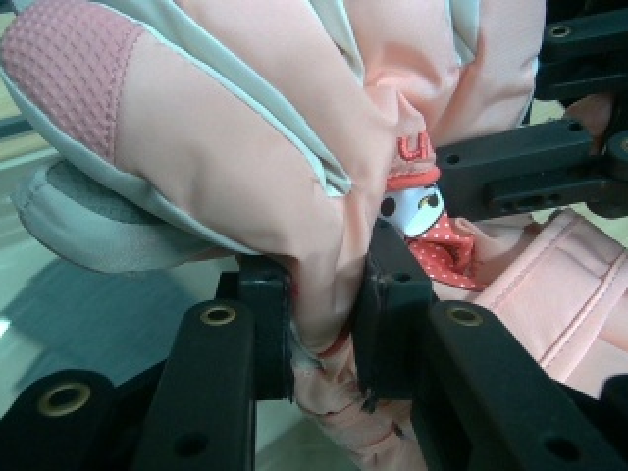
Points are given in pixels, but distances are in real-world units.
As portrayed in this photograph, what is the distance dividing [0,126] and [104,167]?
0.705 feet

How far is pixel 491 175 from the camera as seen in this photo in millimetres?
100

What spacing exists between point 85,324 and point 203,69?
0.251 metres

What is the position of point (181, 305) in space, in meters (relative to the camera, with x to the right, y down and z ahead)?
(-0.092, 0.049, 0.290)

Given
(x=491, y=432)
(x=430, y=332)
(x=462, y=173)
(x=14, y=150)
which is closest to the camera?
(x=491, y=432)

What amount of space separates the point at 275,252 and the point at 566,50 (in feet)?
0.351

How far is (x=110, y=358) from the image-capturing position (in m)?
0.257

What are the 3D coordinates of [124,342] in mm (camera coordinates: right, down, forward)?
(-122, 69, 264)

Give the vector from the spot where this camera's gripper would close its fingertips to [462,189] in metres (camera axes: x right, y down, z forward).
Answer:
(0.034, -0.018, -0.012)

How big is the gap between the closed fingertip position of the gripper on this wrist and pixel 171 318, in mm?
200

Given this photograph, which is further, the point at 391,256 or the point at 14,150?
the point at 14,150

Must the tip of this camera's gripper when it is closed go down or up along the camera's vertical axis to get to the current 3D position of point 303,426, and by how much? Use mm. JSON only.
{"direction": "down", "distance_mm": 122}

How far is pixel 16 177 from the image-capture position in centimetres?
25.6

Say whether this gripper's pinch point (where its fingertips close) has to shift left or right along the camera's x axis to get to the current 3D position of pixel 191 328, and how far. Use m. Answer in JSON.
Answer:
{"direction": "left", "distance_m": 0.020}

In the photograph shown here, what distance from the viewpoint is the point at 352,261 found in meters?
0.087

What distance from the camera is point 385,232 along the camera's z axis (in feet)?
0.316

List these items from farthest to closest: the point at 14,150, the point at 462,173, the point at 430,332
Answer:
the point at 14,150 > the point at 462,173 > the point at 430,332

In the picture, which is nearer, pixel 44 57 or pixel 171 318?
pixel 44 57

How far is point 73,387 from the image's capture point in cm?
5.7

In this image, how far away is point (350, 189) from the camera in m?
0.084

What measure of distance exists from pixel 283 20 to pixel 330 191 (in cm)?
3.1

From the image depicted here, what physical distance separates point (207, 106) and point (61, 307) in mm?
256

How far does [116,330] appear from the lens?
26.6 centimetres

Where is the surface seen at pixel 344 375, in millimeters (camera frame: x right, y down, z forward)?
(7, 32, 98)

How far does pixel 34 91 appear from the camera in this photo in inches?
2.33
